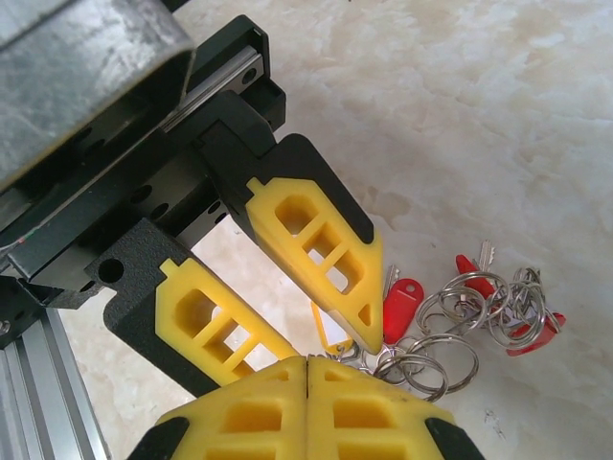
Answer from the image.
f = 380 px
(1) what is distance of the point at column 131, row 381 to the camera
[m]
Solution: approximately 0.29 m
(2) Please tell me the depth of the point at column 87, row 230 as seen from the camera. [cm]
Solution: approximately 9 cm
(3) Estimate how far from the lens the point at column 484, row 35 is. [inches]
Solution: approximately 14 in
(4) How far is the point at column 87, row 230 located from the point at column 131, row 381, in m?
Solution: approximately 0.24 m
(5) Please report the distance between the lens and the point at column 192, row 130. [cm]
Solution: approximately 10 cm
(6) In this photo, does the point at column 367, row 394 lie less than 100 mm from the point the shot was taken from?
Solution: yep
